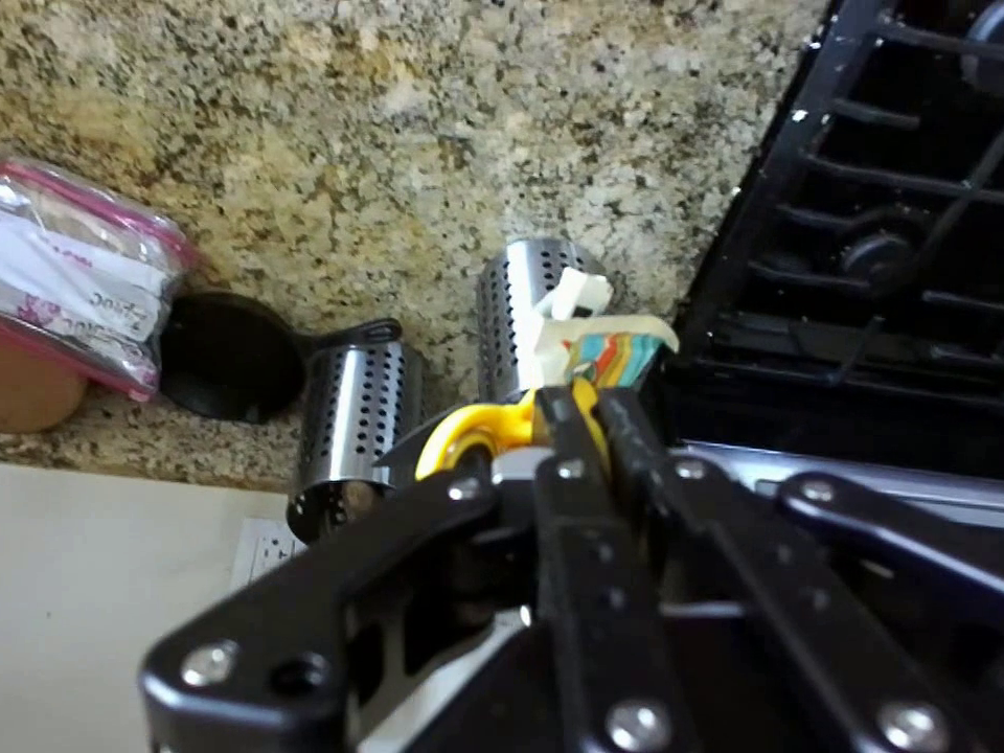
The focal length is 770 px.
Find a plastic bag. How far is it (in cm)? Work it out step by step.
Pixel: (54, 268)
Opposite edges: (14, 341), (80, 179)
Apparent size = sqrt((80 - 14)^2 + (341 - 179)^2) = 175 px
Actual size: about 14.1 cm
Depth = focal length * actual size / apparent size = 770 * 14.1 / 175 = 62.0 cm
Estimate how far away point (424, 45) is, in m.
0.559
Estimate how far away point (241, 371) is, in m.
0.751
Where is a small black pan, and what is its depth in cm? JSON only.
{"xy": [228, 355], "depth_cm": 73.7}
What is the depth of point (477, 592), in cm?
12.3
